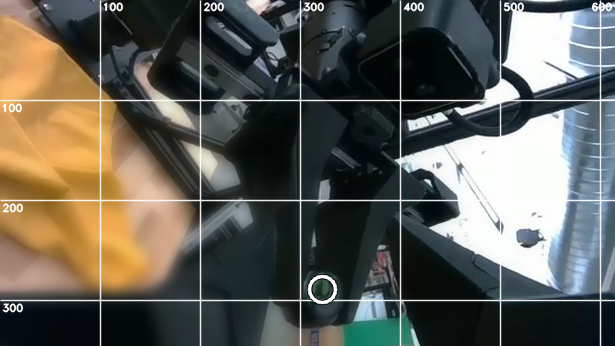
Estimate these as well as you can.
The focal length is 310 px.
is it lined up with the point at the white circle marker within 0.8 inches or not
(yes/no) no
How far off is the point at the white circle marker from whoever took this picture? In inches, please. 4.9
